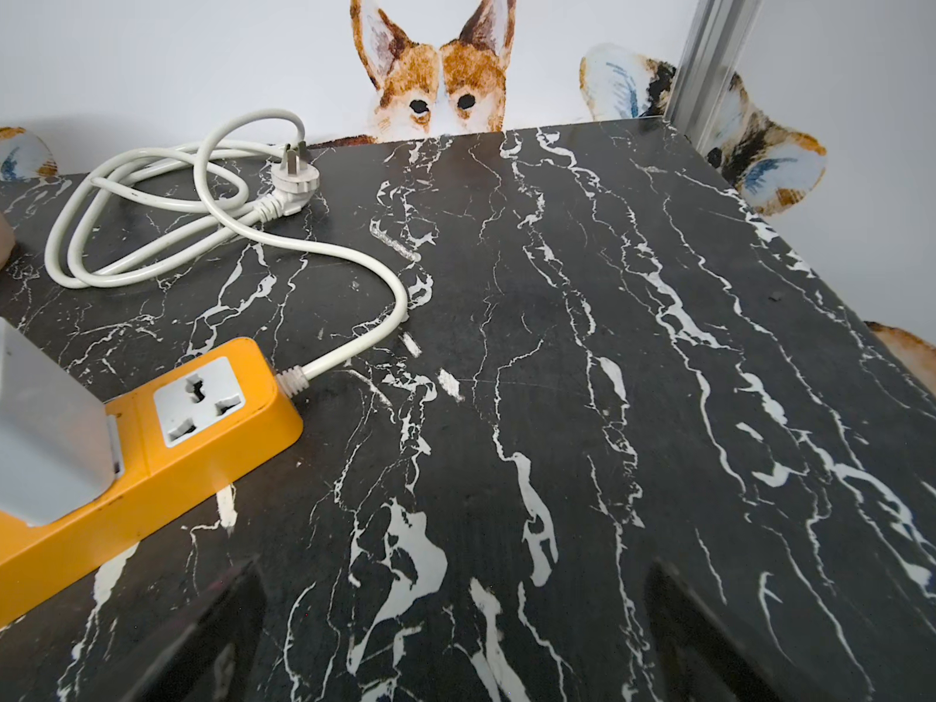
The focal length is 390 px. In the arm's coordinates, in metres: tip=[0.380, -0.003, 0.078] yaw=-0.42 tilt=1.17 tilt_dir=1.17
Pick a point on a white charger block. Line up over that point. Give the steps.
White charger block: at (11, 437)
Going straight down, the gripper lands at: (467, 627)
Gap right in the image ~ -0.137 m
Gap up in the image ~ 0.036 m
Image right, in the arm's axes = (cos(yaw), sin(yaw)) = (cos(-0.42), sin(-0.42)) = (0.913, -0.408)
Image up, in the arm's axes = (-sin(yaw), cos(yaw)) = (0.408, 0.913)
Move = gap right * image right + gap up * image up = -0.137 * (0.913, -0.408) + 0.036 * (0.408, 0.913) = (-0.110, 0.089) m
New position = tip + move = (0.380, -0.003) + (-0.110, 0.089) = (0.270, 0.086) m
Length of the move = sqrt((-0.110)**2 + 0.089**2) = 0.141 m
Lined up before moving (within 0.02 m)? 0.141 >= 0.02, so no
